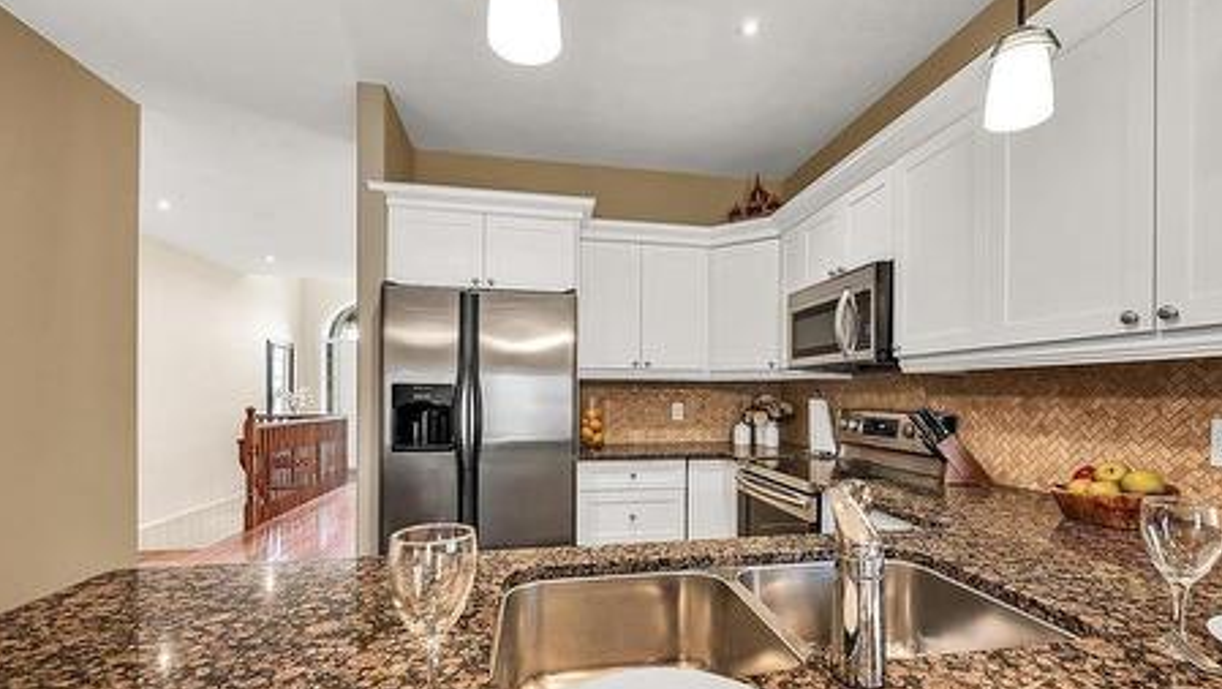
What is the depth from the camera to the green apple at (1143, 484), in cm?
142.9
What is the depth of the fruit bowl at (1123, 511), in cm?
140.6
